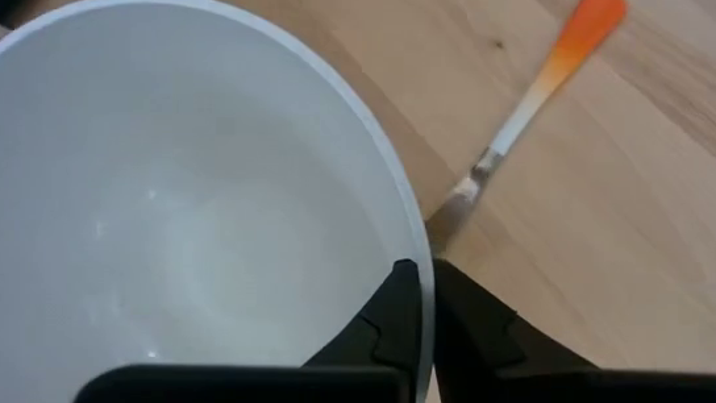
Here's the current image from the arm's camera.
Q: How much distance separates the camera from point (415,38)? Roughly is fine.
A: The camera is 0.25 m from point (415,38).
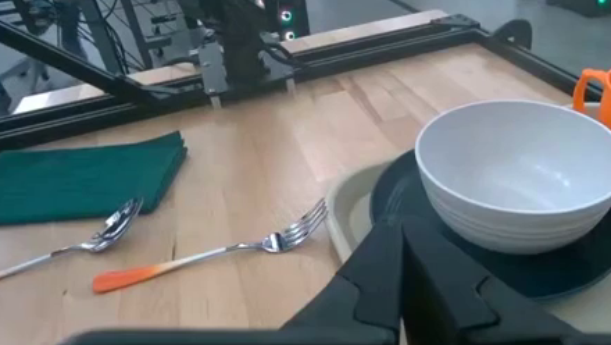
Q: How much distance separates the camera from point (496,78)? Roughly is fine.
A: The camera is 0.59 m from point (496,78).
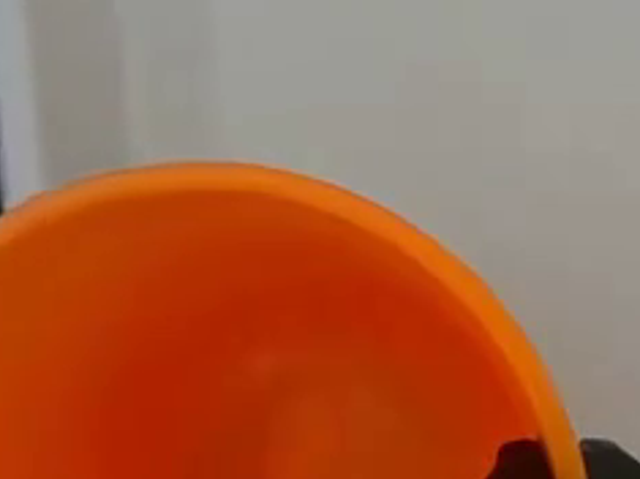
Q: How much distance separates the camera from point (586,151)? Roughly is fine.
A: The camera is 0.18 m from point (586,151).
